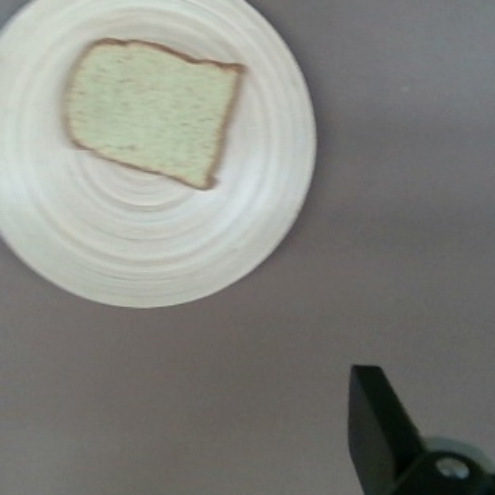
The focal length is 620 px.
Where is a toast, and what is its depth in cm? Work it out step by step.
Location: (155, 109)
Edges: (64, 82), (226, 129)
Span in pixels = √((226 - 64)² + (129 - 82)²) = 169 px
Physical span ≈ 15.1 cm
Distance from the camera = focal length · physical span / span in pixels = 620 · 15.1 / 169 = 55.4 cm
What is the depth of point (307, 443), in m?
0.622
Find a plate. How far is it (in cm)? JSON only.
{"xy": [52, 219], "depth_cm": 55.9}
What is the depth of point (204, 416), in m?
0.616
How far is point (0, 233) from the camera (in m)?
0.546
